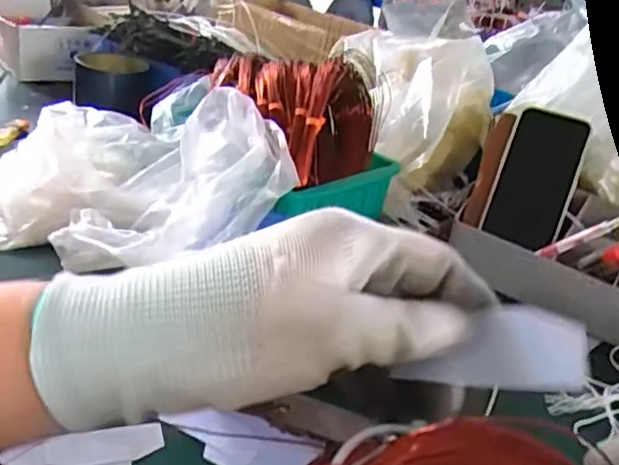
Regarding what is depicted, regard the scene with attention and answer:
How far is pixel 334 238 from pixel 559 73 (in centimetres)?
56.7

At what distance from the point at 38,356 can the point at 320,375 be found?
3.62 inches

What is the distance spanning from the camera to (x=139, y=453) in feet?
1.306

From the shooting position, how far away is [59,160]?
581mm

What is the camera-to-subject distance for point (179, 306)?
0.686ft

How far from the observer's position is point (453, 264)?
244mm

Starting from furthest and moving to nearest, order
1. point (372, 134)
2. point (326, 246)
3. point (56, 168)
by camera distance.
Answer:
point (372, 134), point (56, 168), point (326, 246)

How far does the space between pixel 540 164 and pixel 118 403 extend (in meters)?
0.535

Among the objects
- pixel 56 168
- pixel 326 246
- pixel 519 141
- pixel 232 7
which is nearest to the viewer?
pixel 326 246

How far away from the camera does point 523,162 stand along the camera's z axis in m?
0.648

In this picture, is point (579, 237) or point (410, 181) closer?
point (579, 237)

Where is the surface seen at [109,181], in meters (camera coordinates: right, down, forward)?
(-0.184, -0.047, 0.584)

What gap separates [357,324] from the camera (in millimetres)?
210

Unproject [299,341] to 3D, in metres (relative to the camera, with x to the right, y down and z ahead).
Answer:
(-0.003, 0.035, 0.206)

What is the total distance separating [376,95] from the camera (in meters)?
0.732

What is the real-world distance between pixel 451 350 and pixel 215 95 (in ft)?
1.382

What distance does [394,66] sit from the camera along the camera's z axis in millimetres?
741

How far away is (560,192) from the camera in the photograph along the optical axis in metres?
0.631

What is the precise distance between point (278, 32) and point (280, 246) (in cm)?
79.2

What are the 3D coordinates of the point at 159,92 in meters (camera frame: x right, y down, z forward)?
(-0.167, -0.156, 0.709)

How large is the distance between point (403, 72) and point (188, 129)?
10.64 inches

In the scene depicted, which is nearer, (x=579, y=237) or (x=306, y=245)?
(x=306, y=245)

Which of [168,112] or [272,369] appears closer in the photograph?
[272,369]
